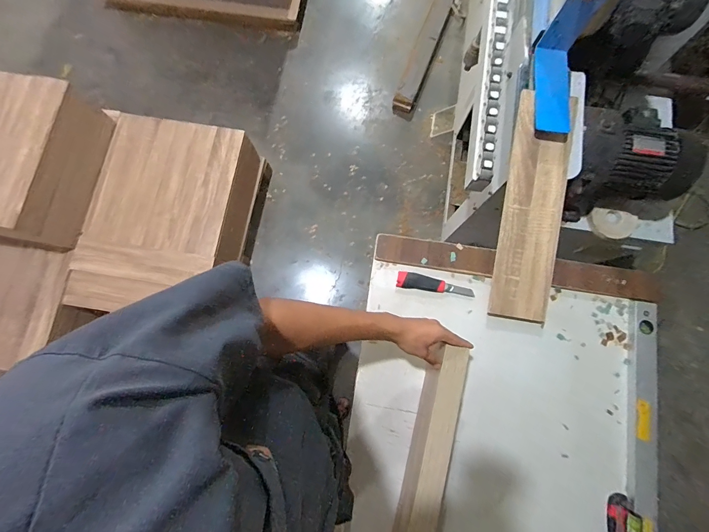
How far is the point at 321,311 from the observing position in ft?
1.77

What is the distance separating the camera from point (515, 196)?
803 millimetres

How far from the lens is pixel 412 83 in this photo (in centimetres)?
174.4

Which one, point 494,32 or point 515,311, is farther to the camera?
point 494,32

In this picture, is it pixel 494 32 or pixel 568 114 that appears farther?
pixel 494 32

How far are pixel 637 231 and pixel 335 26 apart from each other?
1961mm

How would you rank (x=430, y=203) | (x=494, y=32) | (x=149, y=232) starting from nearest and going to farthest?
(x=494, y=32), (x=149, y=232), (x=430, y=203)

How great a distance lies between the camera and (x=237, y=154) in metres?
1.40

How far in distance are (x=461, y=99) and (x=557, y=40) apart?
928mm

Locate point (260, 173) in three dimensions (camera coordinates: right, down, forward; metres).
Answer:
(-0.463, -0.458, 1.610)

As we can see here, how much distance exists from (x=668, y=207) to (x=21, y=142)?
7.146 ft

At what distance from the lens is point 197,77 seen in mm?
1938

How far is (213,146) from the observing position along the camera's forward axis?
55.03 inches

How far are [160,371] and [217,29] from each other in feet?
7.82

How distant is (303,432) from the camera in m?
0.50

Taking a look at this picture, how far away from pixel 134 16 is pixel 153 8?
0.12 metres

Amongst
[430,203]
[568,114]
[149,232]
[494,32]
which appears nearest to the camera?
[568,114]

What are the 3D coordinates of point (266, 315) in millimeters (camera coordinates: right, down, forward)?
(-126, 72, 470)

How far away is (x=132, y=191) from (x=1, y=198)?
0.38 metres

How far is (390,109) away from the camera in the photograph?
1852mm

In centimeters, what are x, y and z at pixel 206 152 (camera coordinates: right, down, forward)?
(-62.7, -48.3, 138.8)

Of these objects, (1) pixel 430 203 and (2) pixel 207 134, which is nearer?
(2) pixel 207 134

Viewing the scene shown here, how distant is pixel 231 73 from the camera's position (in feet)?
6.30
